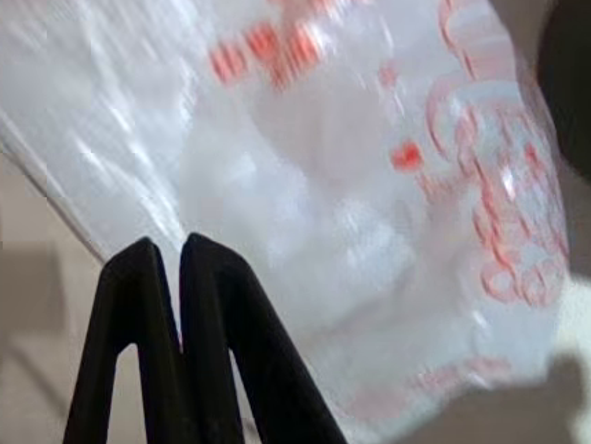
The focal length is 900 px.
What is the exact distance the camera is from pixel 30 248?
60.6cm

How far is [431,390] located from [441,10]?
0.221 meters

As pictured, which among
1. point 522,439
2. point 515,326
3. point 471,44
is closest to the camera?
point 515,326

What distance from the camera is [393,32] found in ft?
1.779

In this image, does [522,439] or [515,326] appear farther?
[522,439]

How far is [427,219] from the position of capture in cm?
52.0

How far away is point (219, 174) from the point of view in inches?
23.00

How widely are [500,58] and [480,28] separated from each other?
0.072 ft

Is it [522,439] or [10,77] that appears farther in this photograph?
[522,439]

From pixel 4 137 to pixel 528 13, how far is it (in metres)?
0.358

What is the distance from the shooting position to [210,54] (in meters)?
0.591

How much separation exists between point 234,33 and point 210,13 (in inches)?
0.85

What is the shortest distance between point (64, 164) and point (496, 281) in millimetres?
273

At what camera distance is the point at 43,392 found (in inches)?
23.97

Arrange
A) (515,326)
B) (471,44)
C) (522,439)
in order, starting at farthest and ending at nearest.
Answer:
(522,439) → (471,44) → (515,326)

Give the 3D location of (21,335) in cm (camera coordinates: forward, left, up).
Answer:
(60.6, 19.1, -7.8)

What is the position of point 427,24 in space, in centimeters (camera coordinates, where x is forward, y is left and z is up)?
(54.7, -7.0, 11.0)

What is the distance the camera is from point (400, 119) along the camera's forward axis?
0.528 metres

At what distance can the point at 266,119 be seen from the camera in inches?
22.49

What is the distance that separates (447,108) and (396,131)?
0.029 metres

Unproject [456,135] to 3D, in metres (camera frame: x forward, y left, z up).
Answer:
(0.522, -0.082, 0.045)

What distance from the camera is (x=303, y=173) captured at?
55.7 centimetres
